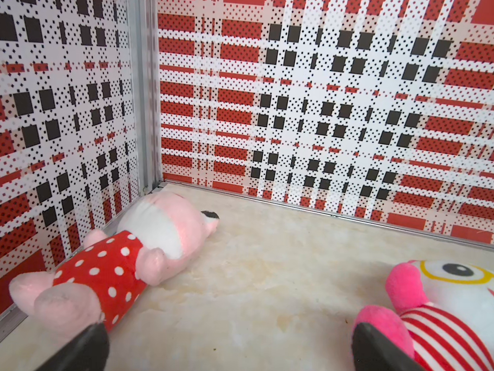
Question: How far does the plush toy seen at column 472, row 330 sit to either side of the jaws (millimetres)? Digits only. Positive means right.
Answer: 190

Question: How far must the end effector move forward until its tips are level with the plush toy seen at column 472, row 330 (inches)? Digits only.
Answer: 2.8

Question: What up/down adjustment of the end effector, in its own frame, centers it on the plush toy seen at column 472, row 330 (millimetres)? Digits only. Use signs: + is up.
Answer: -92

